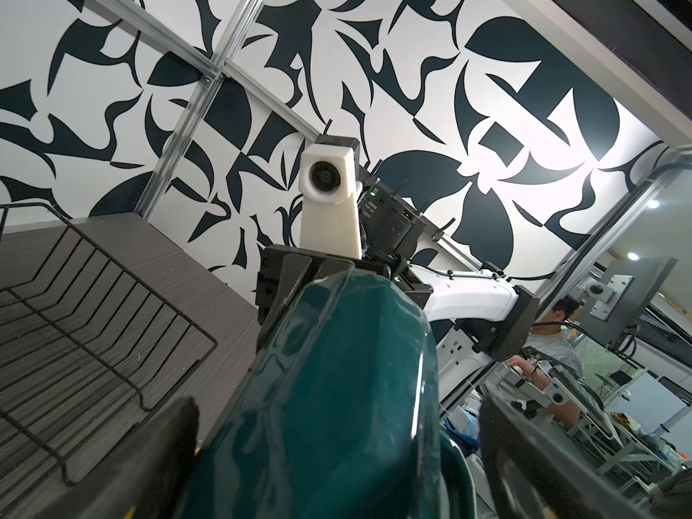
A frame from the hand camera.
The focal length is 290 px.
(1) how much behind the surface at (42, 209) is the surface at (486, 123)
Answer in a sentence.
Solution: The surface at (486, 123) is more remote from the camera than the surface at (42, 209) by 17.2 cm.
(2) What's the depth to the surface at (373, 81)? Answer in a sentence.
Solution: Seen from the camera, the surface at (373, 81) lies at a depth of 71.7 cm.
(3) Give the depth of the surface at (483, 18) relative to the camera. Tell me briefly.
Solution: The surface at (483, 18) sits 67.1 cm from the camera.
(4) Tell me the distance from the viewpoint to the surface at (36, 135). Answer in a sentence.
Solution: From where the picture was taken, the surface at (36, 135) is about 46.4 cm away.
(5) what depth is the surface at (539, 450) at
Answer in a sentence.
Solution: The surface at (539, 450) lies at roughly 7.2 cm from the camera.
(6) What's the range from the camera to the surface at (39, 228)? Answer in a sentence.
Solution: Measured from the camera, the surface at (39, 228) is 52.4 cm away.
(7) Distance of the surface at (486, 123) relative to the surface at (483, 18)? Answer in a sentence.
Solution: The estimated distance from the surface at (486, 123) to the surface at (483, 18) is 22.1 cm.
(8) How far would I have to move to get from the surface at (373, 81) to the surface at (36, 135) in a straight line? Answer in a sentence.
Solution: Taking depth into account, the surface at (373, 81) and the surface at (36, 135) are 68.5 cm apart.
